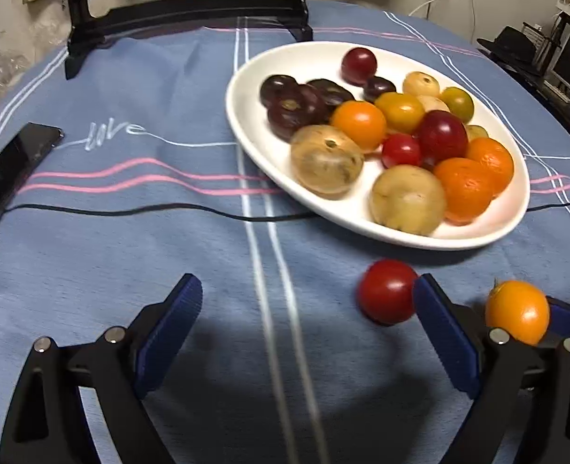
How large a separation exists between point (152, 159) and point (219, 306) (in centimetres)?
10.4

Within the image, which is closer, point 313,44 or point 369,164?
point 369,164

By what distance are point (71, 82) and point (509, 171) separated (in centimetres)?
47.0

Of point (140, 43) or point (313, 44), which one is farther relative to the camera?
point (140, 43)

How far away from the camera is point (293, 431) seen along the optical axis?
106 millimetres

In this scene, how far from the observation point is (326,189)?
6.14 inches

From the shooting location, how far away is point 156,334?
7.9 centimetres

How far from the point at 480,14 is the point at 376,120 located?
1338 mm

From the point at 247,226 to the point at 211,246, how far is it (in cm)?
2.4

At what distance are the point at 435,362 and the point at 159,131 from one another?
0.240 m

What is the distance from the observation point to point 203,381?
116 mm

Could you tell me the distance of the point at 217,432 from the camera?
0.103m

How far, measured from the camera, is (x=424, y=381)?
0.119m

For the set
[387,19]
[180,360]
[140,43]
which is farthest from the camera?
[387,19]

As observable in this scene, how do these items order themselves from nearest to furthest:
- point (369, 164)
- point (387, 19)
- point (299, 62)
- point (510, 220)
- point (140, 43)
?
point (510, 220), point (369, 164), point (299, 62), point (140, 43), point (387, 19)

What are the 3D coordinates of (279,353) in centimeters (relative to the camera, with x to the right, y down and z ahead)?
(-0.3, 5.7, 12.7)

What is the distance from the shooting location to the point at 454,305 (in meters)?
0.086

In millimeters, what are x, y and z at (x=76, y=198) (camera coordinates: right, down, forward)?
(-145, -18, 161)

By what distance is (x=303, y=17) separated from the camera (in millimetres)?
316

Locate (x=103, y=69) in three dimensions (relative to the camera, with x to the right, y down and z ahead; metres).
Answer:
(-0.229, -0.188, 0.262)

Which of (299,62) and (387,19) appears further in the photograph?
(387,19)

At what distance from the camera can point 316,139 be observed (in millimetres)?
155

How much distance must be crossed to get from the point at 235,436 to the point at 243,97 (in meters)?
0.210
